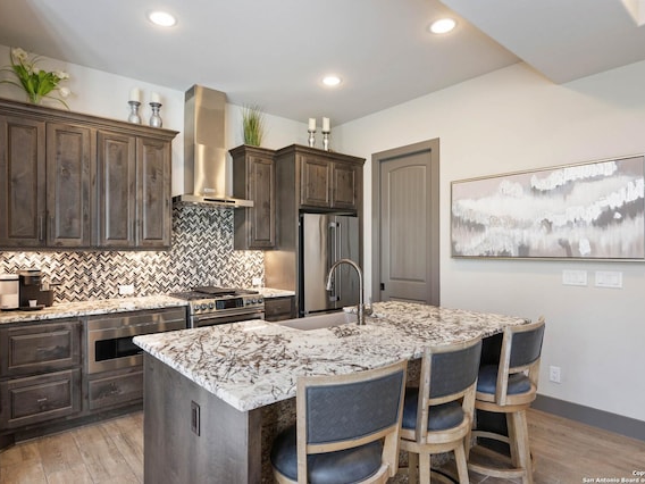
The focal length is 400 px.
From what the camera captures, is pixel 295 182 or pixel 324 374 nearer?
pixel 324 374

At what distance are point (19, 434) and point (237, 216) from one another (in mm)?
2566

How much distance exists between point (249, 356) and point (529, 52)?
262cm

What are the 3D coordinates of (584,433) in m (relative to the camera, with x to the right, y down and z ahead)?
(1.90, 1.39, 2.95)

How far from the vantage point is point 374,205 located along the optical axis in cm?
474

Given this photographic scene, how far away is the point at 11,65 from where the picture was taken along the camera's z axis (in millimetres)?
3075

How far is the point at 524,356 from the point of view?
2052 millimetres

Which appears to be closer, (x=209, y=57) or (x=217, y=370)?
(x=217, y=370)

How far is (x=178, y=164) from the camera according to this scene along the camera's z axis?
3999 millimetres

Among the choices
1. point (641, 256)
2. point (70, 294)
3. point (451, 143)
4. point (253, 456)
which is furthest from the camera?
point (451, 143)

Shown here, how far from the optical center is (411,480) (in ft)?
6.41

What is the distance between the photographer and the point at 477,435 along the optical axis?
251cm

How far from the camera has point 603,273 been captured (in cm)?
302

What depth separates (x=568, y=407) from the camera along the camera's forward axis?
126 inches

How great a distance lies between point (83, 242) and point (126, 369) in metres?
1.07

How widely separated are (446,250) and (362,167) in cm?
150

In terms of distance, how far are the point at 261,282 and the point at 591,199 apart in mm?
3243

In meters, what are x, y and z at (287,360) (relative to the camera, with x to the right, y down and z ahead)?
(-0.14, 0.46, 1.57)

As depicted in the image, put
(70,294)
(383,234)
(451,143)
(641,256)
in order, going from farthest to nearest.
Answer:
(383,234) > (451,143) > (70,294) > (641,256)

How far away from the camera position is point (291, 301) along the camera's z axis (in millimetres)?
4183

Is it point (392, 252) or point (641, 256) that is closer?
point (641, 256)

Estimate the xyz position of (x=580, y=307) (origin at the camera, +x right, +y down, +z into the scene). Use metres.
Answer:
(2.00, 0.51, 3.14)

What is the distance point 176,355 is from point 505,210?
2985 mm
